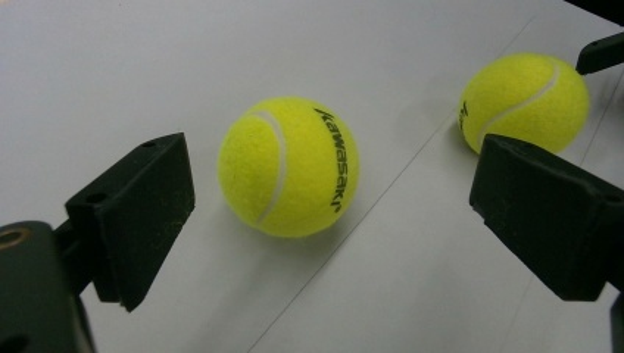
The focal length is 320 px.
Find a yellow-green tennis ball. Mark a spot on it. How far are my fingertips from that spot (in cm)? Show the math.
Where the fingertips would meet: pixel (326, 162), depth ≈ 10.8 cm
Yellow-green tennis ball: pixel (289, 161), depth ≈ 12.6 cm
Forward = object depth − fingertip depth = 12.6 − 10.8 = 1.8 cm
Right of the fingertips ≈ -1.4 cm
Down from the fingertips ≈ -0.1 cm
Straight-line distance = √(forward² + right² + down²) = √(1.8² + (-1.4)² + (-0.1)²) = 2.3 cm
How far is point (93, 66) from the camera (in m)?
0.216
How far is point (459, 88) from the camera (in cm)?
25.2
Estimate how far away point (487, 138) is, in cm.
8.8
